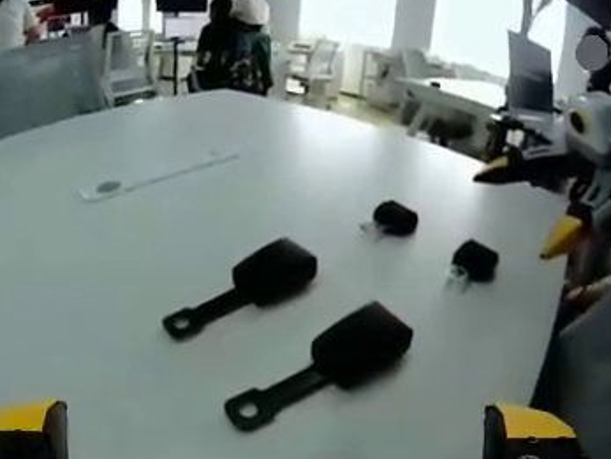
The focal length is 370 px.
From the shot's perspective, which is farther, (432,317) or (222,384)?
(432,317)

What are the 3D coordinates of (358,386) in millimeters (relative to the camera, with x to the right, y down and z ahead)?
(44, 125, 278)

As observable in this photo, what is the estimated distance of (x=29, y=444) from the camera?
0.207ft

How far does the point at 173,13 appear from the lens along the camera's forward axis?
311.9 cm

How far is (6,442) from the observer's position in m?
0.06

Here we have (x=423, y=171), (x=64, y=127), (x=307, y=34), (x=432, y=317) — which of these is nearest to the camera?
(x=432, y=317)

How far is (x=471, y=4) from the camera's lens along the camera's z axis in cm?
361.9

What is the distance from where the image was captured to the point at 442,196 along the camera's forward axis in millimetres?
604

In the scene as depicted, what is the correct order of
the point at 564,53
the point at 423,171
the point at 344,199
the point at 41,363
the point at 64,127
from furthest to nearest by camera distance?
the point at 564,53 → the point at 64,127 → the point at 423,171 → the point at 344,199 → the point at 41,363

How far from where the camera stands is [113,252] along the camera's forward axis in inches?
15.30

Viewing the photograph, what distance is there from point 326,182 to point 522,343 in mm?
384

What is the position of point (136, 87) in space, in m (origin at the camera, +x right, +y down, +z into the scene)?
(-1.221, -1.052, 2.388)

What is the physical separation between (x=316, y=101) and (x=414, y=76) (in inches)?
73.76

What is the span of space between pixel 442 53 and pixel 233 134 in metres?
4.29

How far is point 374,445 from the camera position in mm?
232

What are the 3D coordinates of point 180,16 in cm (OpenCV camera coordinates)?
(-124.9, -221.2, 324.6)

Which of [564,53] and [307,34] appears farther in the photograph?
[307,34]

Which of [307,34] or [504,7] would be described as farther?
[307,34]

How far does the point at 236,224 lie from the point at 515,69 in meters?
0.90

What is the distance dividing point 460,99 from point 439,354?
77.88 inches

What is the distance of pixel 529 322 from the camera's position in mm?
352

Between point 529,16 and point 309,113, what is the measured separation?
776 millimetres

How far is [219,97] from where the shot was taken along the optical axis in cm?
109.6
